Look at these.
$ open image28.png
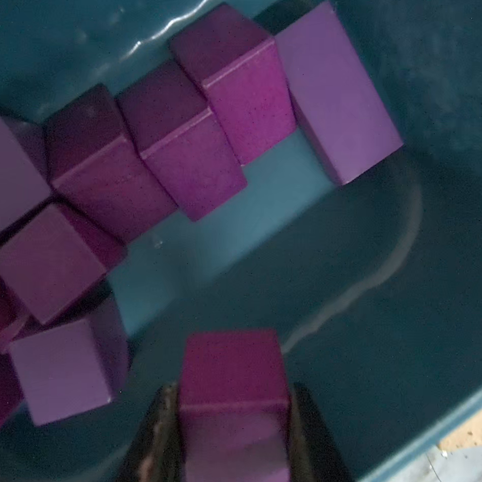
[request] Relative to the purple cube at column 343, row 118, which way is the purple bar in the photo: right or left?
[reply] left
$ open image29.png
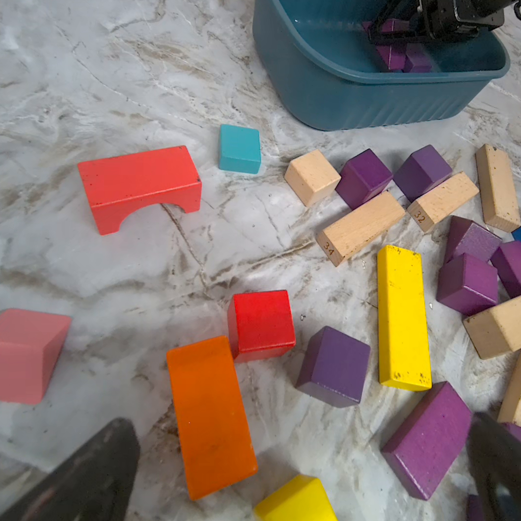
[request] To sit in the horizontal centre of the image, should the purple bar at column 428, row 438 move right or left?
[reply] left
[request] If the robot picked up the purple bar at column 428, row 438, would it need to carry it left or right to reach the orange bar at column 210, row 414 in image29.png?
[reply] left
